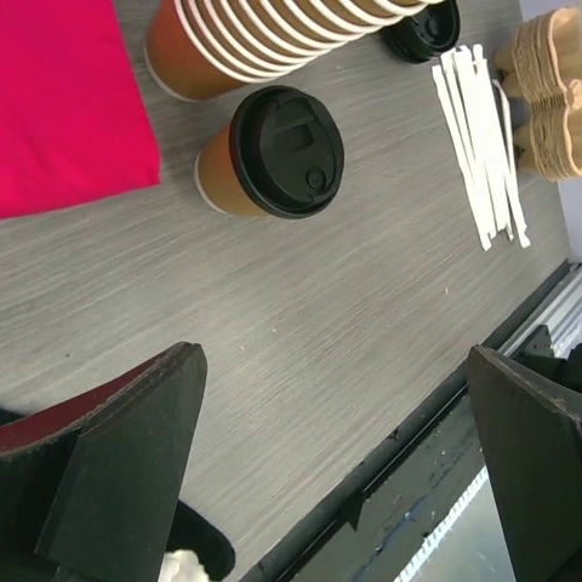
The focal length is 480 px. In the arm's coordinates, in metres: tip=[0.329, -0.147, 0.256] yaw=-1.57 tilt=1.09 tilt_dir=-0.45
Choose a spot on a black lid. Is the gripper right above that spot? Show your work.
Black lid: at (286, 146)
Where the gripper would land: (116, 332)
Gap right in the picture ≈ 0.073 m
Gap up in the picture ≈ 0.121 m
Picture right, in the arm's axes = (cos(yaw), sin(yaw)) = (cos(-1.57), sin(-1.57)) = (0.001, -1.000)
Picture up, in the arm's axes = (-sin(yaw), cos(yaw)) = (1.000, 0.001)
Move = gap right × picture right + gap up × picture up = 0.073 × (0.001, -1.000) + 0.121 × (1.000, 0.001) = (0.121, -0.073) m
Goal = tip + move = (0.329, -0.147) + (0.121, -0.073) = (0.450, -0.220) m
Length of the move = √(0.121² + (-0.073)²) = 0.141 m
Lined up (within 0.02 m)? 0.141 ≥ 0.02, so no
